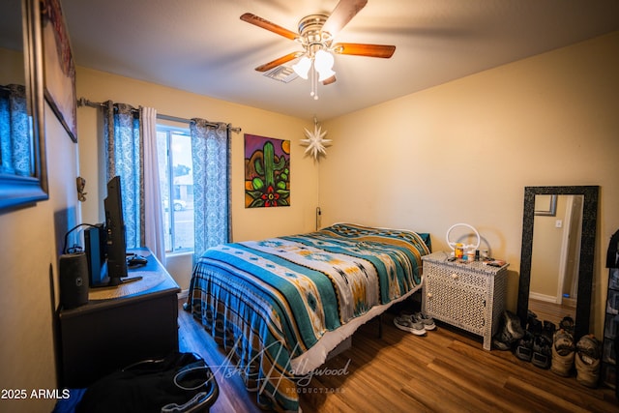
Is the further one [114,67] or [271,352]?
[114,67]

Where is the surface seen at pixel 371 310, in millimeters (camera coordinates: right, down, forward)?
(523, 875, 2020)

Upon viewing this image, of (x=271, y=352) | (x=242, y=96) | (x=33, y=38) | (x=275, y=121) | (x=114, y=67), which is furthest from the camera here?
(x=275, y=121)

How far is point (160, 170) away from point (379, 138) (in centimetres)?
284

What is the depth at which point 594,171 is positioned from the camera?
194cm

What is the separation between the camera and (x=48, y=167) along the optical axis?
41.9 inches

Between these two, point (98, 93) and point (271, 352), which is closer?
point (271, 352)

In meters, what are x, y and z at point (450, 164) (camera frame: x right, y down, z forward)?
(1.59, -0.47, 2.73)

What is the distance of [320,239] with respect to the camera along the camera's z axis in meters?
3.09

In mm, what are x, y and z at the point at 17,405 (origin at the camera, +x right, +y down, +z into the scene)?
(-722, 493, 597)

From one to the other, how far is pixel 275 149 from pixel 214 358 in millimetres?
2798

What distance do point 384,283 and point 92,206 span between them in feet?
9.73

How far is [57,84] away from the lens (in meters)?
1.29

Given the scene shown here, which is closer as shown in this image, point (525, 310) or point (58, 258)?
point (58, 258)

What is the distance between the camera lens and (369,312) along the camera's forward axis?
6.56 ft

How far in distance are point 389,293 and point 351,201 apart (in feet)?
6.04

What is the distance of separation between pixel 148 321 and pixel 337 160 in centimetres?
335

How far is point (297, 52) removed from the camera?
1.79m

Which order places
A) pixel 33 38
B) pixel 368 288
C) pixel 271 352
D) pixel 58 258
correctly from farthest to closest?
1. pixel 368 288
2. pixel 271 352
3. pixel 58 258
4. pixel 33 38

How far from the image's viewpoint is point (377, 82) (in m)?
2.68

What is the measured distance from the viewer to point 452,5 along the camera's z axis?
1581mm

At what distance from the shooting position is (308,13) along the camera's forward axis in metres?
1.64

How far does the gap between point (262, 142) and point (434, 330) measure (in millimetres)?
3161
